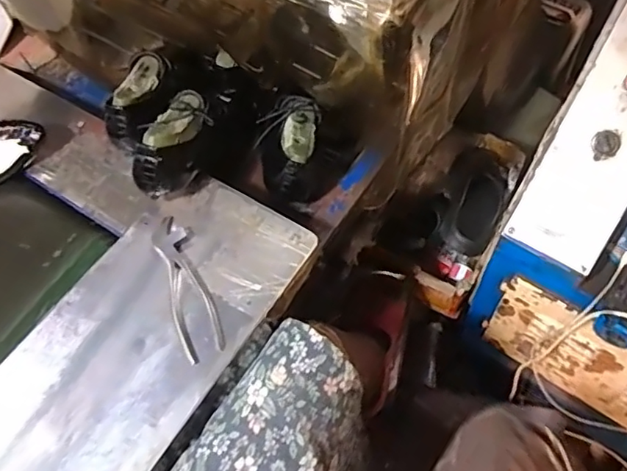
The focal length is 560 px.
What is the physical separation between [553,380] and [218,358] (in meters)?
0.71

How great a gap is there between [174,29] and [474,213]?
0.65m

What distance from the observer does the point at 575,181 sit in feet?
2.56

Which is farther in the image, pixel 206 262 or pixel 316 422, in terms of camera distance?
pixel 206 262

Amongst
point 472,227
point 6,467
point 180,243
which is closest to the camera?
point 6,467

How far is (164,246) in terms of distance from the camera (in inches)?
28.03

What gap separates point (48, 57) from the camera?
1005mm

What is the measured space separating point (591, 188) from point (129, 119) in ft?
2.12

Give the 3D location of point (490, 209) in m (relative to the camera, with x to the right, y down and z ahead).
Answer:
(0.340, -0.053, 1.077)

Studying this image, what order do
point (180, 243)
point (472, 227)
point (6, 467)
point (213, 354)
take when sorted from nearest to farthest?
point (6, 467) < point (213, 354) < point (180, 243) < point (472, 227)

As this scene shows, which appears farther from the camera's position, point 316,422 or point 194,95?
point 194,95

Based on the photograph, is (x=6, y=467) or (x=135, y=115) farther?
(x=135, y=115)

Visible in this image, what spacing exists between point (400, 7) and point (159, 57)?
17.20 inches

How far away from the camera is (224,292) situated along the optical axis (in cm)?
68.4

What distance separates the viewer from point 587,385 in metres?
1.02

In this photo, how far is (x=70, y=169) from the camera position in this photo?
0.81 meters

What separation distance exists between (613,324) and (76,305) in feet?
2.25

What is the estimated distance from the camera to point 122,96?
765mm

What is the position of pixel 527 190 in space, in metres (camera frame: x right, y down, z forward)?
(0.309, -0.066, 0.807)

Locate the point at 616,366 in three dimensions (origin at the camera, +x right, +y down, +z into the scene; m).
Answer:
(0.479, 0.204, 0.915)

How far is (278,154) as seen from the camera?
0.76 meters

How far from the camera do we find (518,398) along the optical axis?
1308 mm
